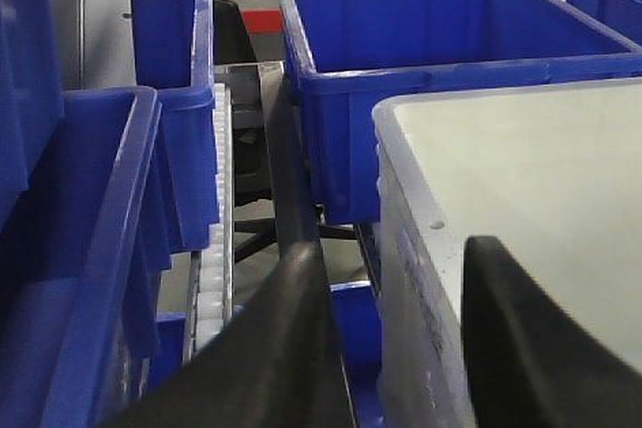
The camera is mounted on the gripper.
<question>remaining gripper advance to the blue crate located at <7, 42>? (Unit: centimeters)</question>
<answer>about 30 centimeters</answer>
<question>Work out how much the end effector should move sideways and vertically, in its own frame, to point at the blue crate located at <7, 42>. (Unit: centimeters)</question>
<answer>left 23 centimeters, down 4 centimeters</answer>
